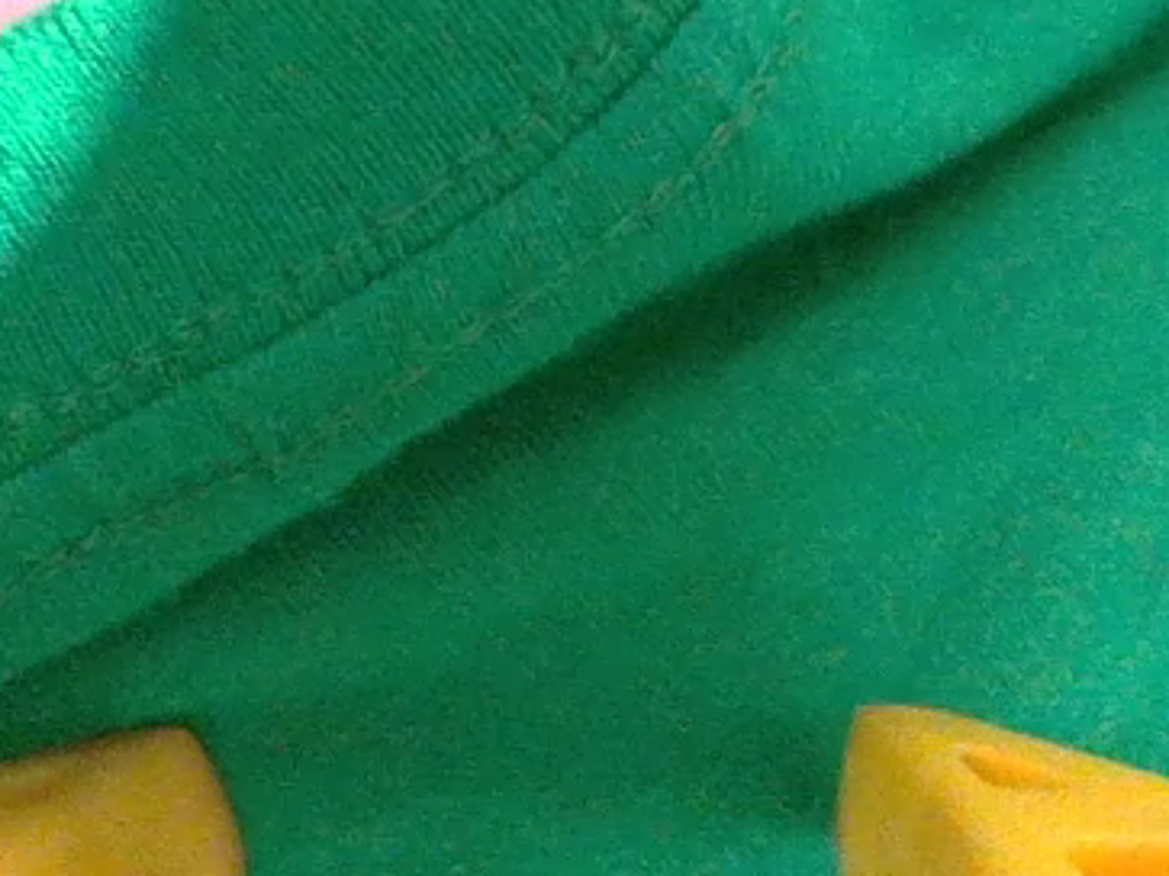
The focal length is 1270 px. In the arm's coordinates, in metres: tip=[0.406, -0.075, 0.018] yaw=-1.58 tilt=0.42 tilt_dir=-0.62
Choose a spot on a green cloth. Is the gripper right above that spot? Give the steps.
Green cloth: pixel (793, 201)
Spot straight below the gripper: (490, 775)
Gap right in the image ≈ 0.019 m
Gap up in the image ≈ 0.042 m
Image right, in the arm's axes = (cos(yaw), sin(yaw)) = (cos(-1.58), sin(-1.58)) = (-0.009, -1.000)
Image up, in the arm's axes = (-sin(yaw), cos(yaw)) = (1.000, -0.009)
Move = gap right · image right + gap up · image up = 0.019 · (-0.009, -1.000) + 0.042 · (1.000, -0.009) = (0.042, -0.019) m
Goal = tip + move = (0.406, -0.075) + (0.042, -0.019) = (0.448, -0.094) m
Length of the move = √(0.042² + (-0.019)²) = 0.046 m
Lined up (within 0.02 m)? 0.046 ≥ 0.02, so no
